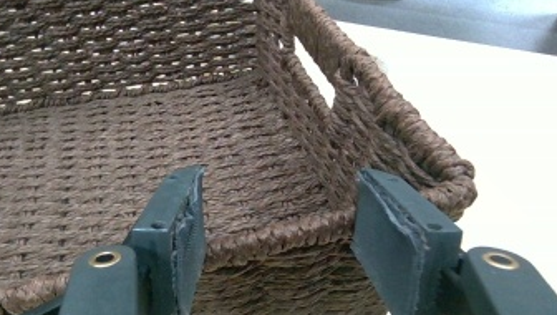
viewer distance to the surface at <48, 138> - 29 centimeters.
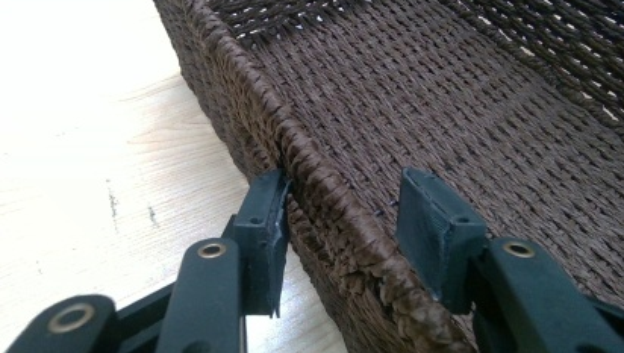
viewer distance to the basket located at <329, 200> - 8 centimeters.
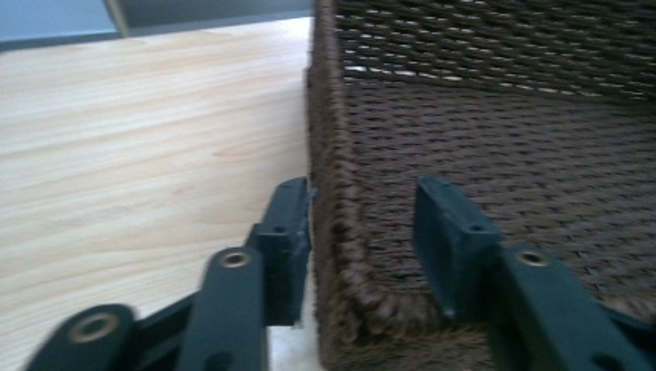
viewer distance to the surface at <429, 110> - 30 centimeters.
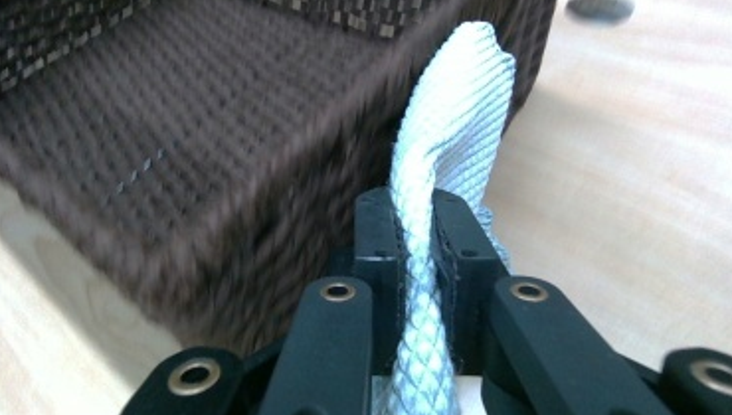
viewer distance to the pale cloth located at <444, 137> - 11 centimeters.
